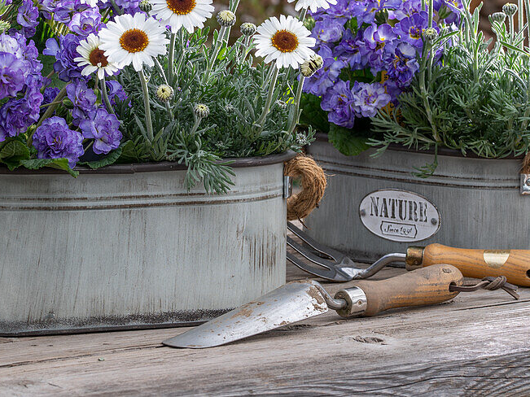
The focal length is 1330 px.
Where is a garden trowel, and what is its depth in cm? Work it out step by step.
Pixel: (321, 302)
Edge pixels: (163, 342), (501, 283)
Span in pixels = √((501 − 163)² + (342 − 283)²) = 343 px
Actual span ≈ 27.2 cm
Distance = focal length × actual span / span in pixels = 1330 × 27.2 / 343 = 105.5 cm
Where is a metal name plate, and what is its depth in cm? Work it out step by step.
Pixel: (398, 215)
Edge pixels: (359, 208), (439, 222)
Span in pixels = √((439 − 359)² + (222 − 208)²) = 81 px
Actual span ≈ 7.5 cm
Distance = focal length × actual span / span in pixels = 1330 × 7.5 / 81 = 123.1 cm
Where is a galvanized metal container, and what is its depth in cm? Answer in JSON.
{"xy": [88, 248], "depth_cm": 102.7}
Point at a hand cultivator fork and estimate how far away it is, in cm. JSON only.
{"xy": [438, 253], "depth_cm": 116.0}
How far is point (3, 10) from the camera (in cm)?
102.1
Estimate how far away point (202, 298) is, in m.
1.06
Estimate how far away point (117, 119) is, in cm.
102.7
